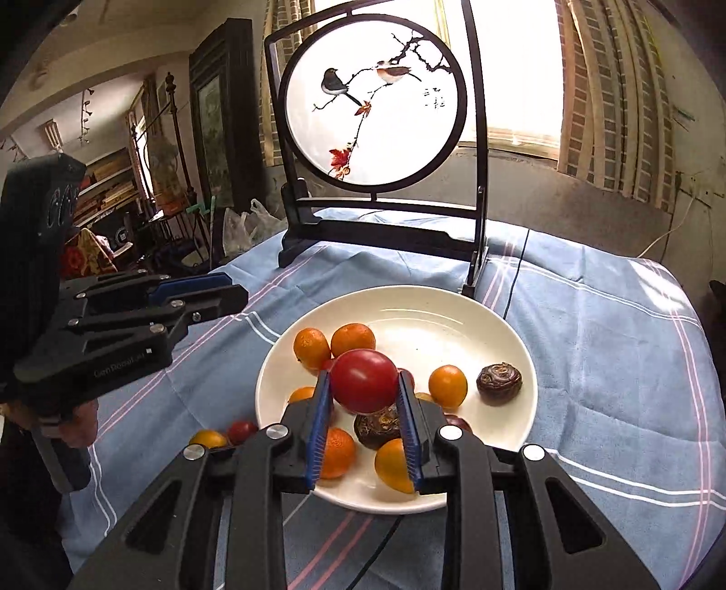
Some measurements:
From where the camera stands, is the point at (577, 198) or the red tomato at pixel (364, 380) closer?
red tomato at pixel (364, 380)

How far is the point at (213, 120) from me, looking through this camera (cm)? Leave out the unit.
121.3

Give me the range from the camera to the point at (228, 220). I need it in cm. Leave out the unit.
115.7

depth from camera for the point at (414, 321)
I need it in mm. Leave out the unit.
324

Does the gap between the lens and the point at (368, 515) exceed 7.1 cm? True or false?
True.

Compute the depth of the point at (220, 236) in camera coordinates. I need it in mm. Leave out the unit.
1634

